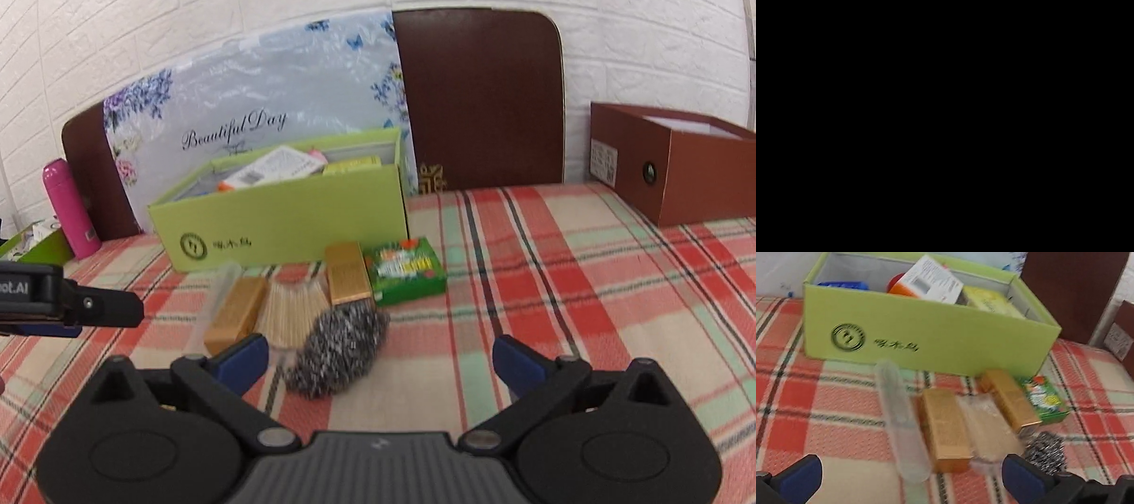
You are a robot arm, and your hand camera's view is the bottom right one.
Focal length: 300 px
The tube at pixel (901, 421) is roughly 3.0 cm across.
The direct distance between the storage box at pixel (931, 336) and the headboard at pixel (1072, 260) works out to 31.2 cm.
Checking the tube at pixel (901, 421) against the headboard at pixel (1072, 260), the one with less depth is the tube.
